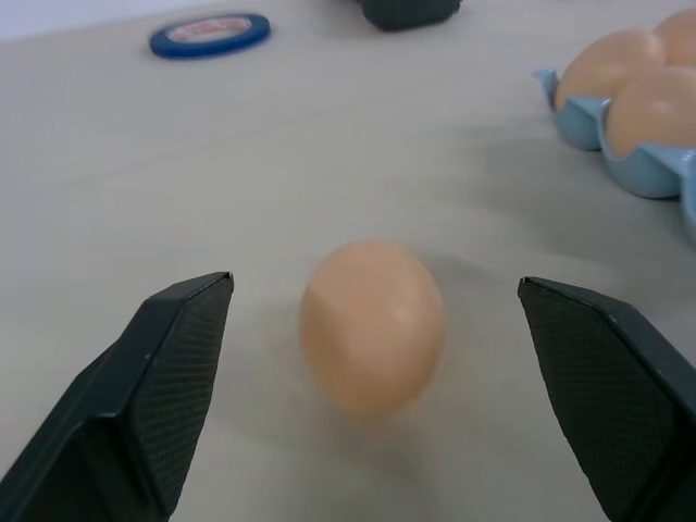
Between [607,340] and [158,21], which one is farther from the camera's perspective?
[158,21]

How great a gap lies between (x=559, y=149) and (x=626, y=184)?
4.9cm

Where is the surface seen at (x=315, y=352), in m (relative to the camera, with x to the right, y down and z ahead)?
(-0.009, 0.025, 0.118)

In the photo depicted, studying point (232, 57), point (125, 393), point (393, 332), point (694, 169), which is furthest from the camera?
point (232, 57)

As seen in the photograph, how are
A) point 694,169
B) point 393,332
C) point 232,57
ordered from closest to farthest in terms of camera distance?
point 393,332 → point 694,169 → point 232,57

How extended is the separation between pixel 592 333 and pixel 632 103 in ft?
0.493

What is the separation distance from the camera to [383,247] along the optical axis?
0.129 meters

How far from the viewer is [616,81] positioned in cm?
19.0

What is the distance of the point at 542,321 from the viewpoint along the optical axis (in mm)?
91

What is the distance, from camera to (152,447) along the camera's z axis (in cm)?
6.2

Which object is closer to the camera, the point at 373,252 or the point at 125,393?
the point at 125,393

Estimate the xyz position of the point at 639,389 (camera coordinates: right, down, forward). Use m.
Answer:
(0.044, 0.019, 0.064)

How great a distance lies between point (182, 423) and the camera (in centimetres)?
7.0

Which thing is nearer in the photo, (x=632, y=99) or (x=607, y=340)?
(x=607, y=340)

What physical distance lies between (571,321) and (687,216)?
11.2 cm

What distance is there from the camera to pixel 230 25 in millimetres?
472

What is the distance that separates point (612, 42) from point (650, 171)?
69 mm

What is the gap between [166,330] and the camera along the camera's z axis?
6.8 cm

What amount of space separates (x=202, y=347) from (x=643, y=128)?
188 mm

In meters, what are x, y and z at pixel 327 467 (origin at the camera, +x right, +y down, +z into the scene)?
(-0.005, 0.052, 0.109)

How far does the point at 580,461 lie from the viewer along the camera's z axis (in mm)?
74

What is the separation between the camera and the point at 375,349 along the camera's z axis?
0.357 ft
